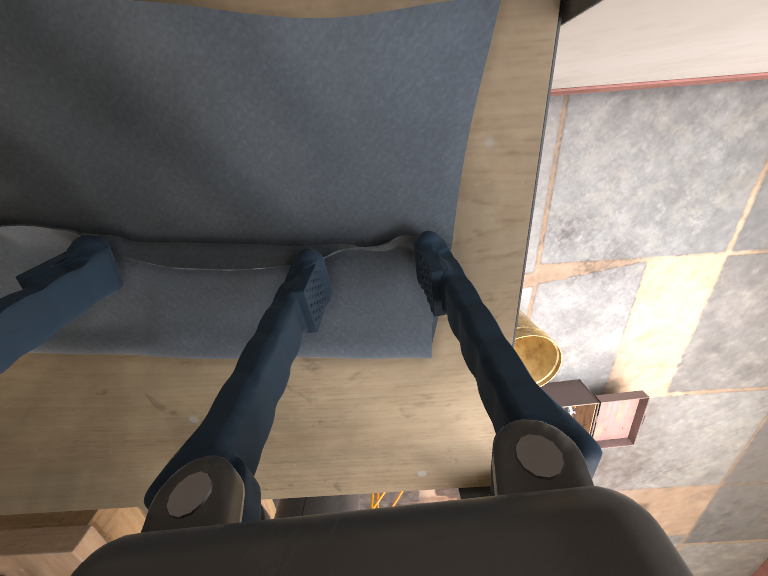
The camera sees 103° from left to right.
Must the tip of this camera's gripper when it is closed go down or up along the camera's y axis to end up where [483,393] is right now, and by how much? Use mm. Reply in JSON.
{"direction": "down", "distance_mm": 46}

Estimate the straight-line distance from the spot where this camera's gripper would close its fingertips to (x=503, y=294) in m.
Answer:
0.095

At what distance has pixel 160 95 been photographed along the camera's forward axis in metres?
0.154

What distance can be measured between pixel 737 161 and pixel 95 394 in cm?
187.2

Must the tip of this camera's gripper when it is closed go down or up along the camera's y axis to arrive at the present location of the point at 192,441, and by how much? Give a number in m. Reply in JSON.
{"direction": "down", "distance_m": 0.053}

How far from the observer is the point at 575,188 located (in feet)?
3.870

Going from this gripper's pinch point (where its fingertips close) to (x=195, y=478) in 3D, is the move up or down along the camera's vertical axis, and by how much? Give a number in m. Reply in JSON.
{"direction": "down", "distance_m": 0.055}

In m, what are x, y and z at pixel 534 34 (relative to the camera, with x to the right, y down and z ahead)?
(0.072, -0.121, 0.147)

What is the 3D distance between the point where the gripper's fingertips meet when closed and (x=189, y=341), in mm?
139

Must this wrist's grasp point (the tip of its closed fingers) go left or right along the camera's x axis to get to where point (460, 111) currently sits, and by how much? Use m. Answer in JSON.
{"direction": "right", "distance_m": 0.047}

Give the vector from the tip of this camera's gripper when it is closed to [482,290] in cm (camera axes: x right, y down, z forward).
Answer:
(7.3, 1.4, 3.0)

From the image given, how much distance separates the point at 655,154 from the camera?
1131 millimetres

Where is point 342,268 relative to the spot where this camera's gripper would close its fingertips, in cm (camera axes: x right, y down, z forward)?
(-1.9, 0.0, 2.0)

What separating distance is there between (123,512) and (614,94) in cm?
193.4

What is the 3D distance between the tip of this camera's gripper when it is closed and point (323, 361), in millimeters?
94

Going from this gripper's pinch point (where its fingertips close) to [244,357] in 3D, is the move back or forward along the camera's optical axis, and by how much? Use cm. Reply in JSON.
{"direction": "back", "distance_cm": 6.7}

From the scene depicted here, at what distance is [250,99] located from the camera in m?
0.156

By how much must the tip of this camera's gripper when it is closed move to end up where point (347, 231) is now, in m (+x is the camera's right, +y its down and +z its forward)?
(-0.015, -0.022, 0.010)

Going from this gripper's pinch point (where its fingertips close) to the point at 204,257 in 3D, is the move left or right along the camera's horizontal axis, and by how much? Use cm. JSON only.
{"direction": "left", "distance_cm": 9.6}

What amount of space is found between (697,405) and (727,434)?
374mm
